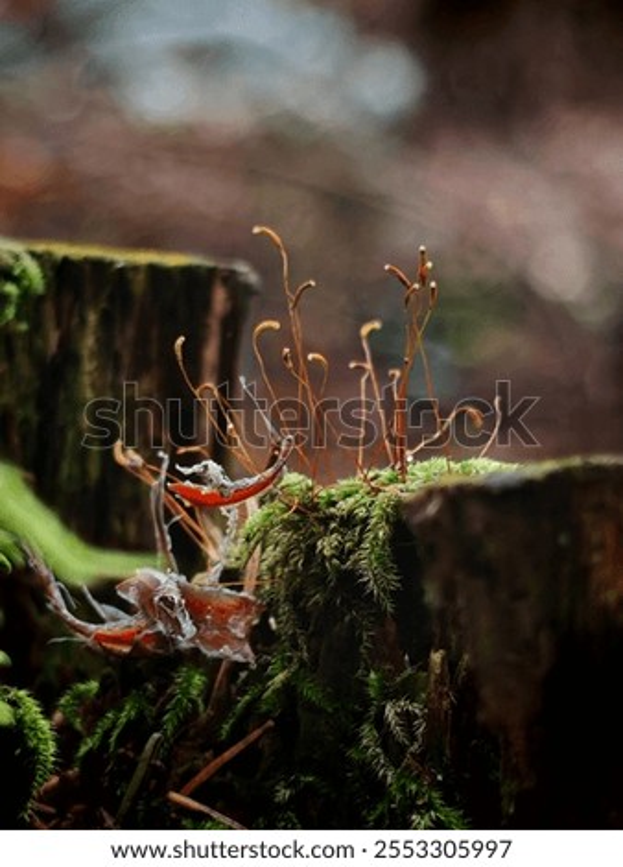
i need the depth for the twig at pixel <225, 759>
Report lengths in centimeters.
I'd say 15.5 centimeters.
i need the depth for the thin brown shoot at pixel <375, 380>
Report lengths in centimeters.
I'd say 15.9 centimeters.
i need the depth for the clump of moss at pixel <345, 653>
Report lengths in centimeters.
I'd say 15.2 centimeters.
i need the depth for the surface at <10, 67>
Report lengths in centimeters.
I'd say 20.2 centimeters.
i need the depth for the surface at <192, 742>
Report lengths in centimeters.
I'd say 15.7 centimeters.
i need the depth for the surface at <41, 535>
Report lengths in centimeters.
I'd say 16.5 centimeters.
